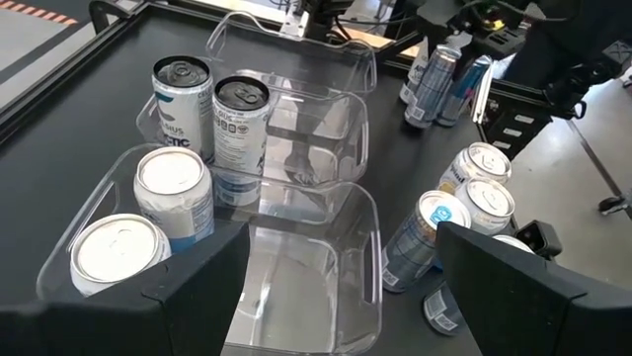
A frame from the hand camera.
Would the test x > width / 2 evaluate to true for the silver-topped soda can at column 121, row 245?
no
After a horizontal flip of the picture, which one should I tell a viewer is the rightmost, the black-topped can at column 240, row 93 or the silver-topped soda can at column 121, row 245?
the silver-topped soda can
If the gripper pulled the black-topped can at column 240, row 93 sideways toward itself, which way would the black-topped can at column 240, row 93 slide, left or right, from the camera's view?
right
